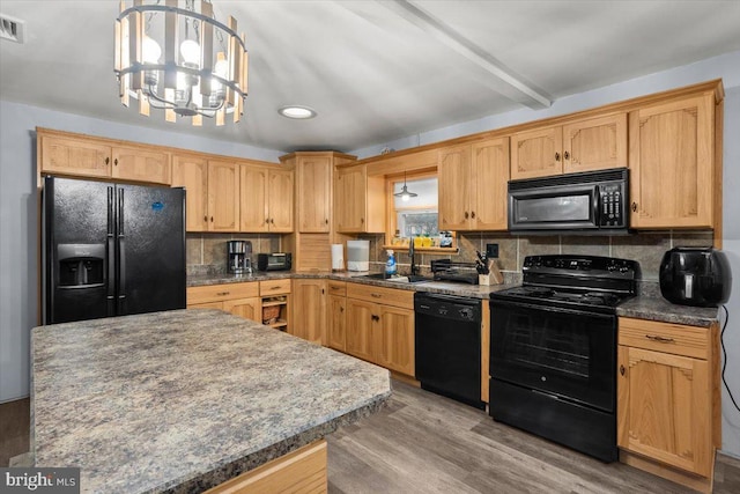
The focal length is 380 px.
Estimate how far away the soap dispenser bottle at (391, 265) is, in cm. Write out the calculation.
Endpoints: (390, 249), (390, 276)
Real size: about 28.6 cm
Size in pixels = 276 - 249 = 27 px
Distance = focal length * real size / size in pixels = 380 * 28.6 / 27 = 402.5 cm
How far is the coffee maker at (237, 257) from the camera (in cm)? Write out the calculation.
Endpoints: (239, 239), (239, 274)
Real size: about 38.1 cm
Size in pixels = 274 - 239 = 35 px
Distance = focal length * real size / size in pixels = 380 * 38.1 / 35 = 413.7 cm
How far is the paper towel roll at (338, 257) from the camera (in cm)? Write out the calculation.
Endpoints: (337, 243), (338, 271)
Real size: about 32.4 cm
Size in pixels = sqrt((338 - 337)^2 + (271 - 243)^2) = 28 px
Distance = focal length * real size / size in pixels = 380 * 32.4 / 28 = 439.7 cm
